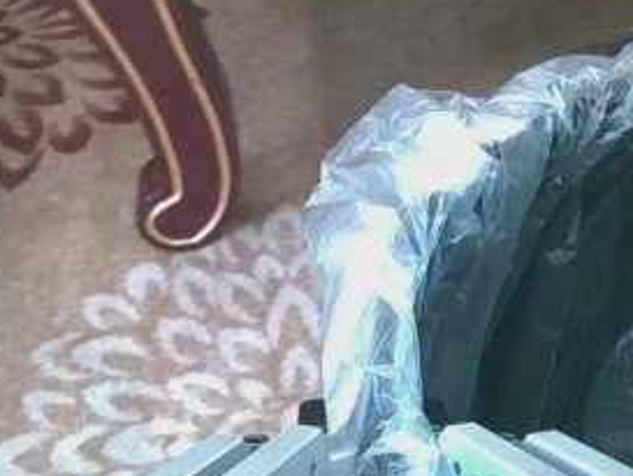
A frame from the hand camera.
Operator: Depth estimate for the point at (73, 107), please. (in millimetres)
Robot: Roughly 975 millimetres.
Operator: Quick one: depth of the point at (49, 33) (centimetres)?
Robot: Roughly 108.1 centimetres.
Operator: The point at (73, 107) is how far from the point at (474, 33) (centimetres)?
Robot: I get 44.9 centimetres.
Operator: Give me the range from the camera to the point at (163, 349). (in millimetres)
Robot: The depth is 735 millimetres.
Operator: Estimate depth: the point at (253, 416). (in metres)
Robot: Close to 0.683 metres.
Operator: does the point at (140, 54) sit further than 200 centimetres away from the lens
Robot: Nope
